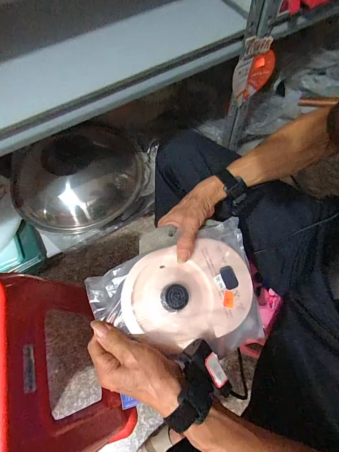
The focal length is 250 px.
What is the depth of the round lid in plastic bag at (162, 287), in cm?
37.6
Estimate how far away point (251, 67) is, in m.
0.640
